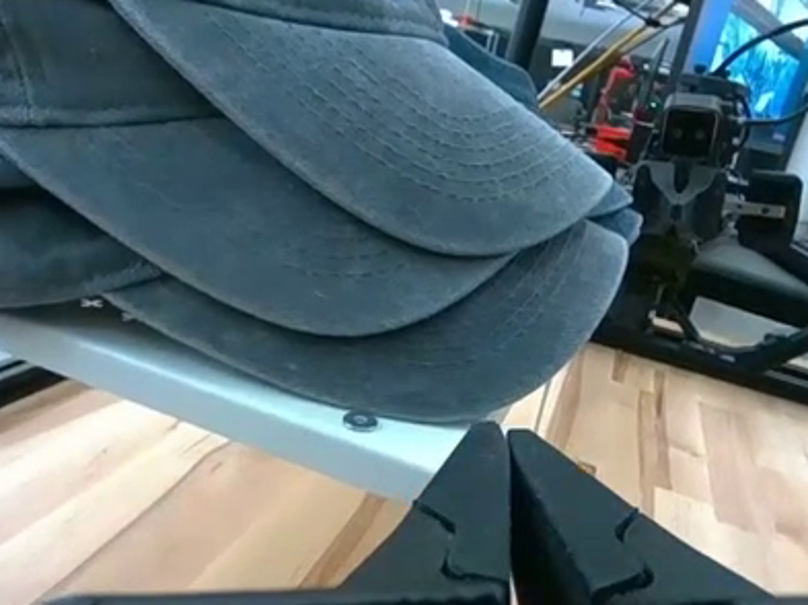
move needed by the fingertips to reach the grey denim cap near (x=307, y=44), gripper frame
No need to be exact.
0.05 m left, 0.07 m up, 0.10 m forward

